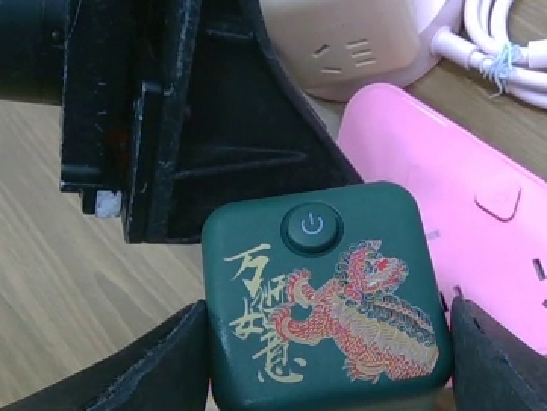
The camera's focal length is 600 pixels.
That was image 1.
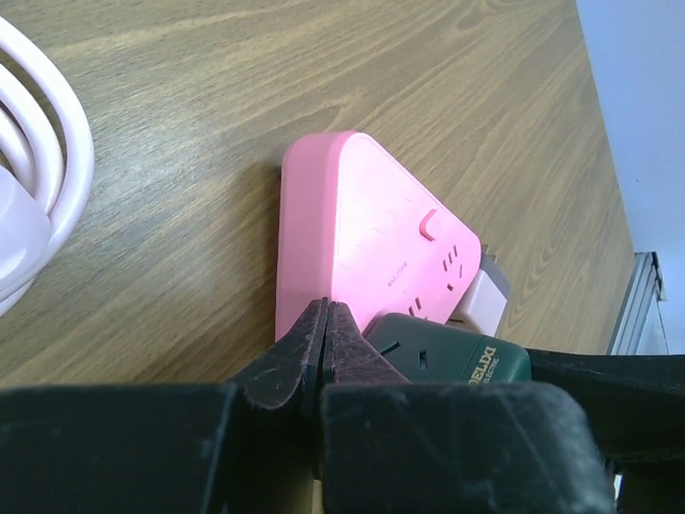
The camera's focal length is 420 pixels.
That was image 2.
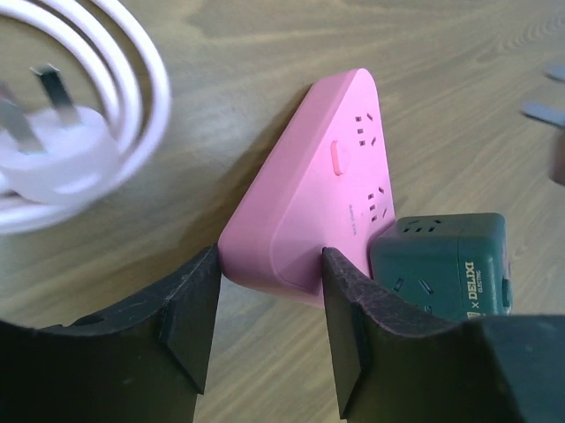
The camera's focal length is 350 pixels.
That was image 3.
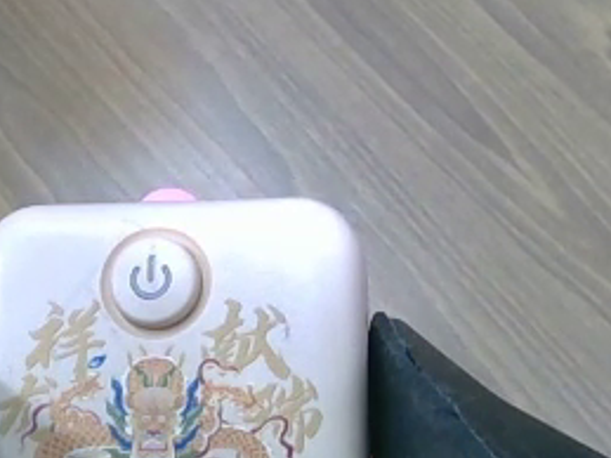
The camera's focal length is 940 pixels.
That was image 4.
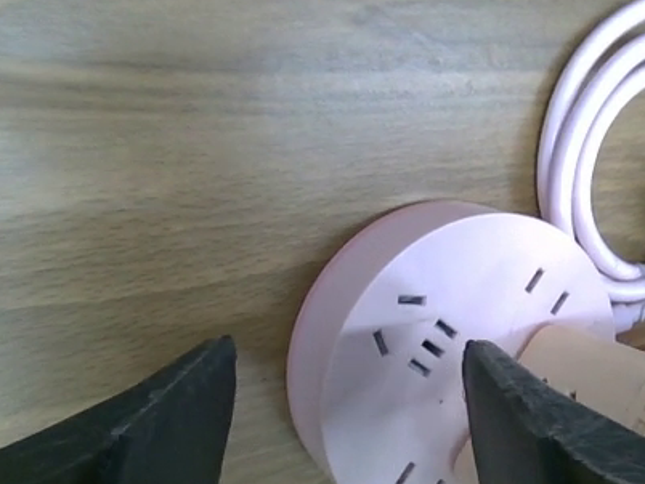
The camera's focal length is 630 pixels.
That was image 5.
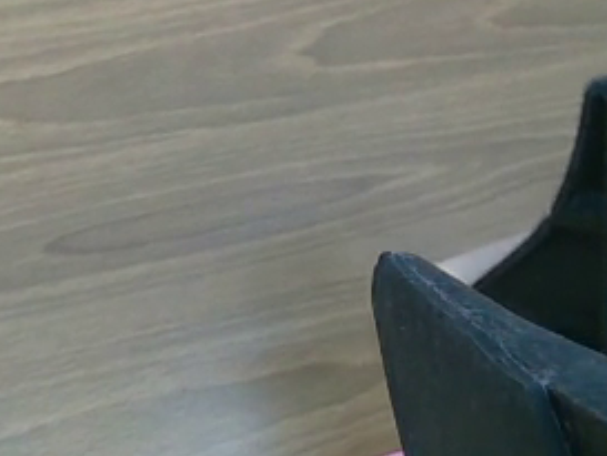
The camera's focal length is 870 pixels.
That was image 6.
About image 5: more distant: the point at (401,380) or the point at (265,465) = point at (265,465)
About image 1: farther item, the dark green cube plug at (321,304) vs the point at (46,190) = point at (46,190)
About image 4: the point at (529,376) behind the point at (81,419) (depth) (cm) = 24.2
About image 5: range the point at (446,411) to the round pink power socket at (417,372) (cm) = 1.6
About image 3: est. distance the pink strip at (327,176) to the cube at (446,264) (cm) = 7.0
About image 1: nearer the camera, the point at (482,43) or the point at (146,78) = point at (146,78)
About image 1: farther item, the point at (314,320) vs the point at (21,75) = point at (21,75)
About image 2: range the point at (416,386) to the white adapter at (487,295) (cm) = 23.3
